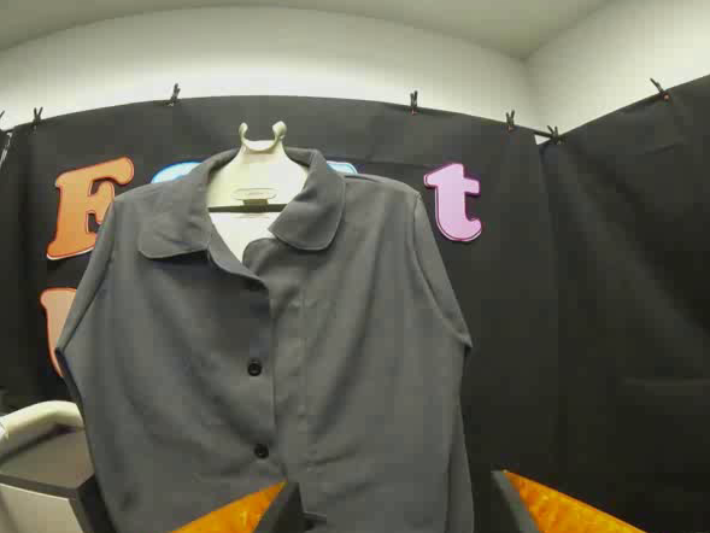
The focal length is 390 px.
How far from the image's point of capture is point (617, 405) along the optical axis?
2.882 ft

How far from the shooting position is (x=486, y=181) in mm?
1216

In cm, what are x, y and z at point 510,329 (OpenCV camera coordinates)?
(45.5, 20.4, 107.9)

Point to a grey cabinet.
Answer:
(0,466)

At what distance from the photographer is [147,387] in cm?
35.3

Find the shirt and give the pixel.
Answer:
(273, 382)

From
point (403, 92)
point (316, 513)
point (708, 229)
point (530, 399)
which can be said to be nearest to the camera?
point (316, 513)

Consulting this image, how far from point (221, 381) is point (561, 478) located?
1181 mm

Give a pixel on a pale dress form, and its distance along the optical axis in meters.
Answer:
[262, 175], 0.475 meters

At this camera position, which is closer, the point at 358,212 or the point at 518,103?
the point at 358,212

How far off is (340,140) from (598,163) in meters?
0.845

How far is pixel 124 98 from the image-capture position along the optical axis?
1.153 m

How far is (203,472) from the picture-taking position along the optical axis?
329 millimetres

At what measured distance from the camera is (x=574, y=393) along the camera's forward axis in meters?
1.022

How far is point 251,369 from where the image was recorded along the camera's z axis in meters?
0.375

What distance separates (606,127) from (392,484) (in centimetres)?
135.5

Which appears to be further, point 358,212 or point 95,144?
point 95,144

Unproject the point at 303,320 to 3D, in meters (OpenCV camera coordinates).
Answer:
(-0.054, 0.063, 0.405)

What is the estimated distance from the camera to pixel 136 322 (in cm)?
37.6

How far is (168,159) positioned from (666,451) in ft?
5.717
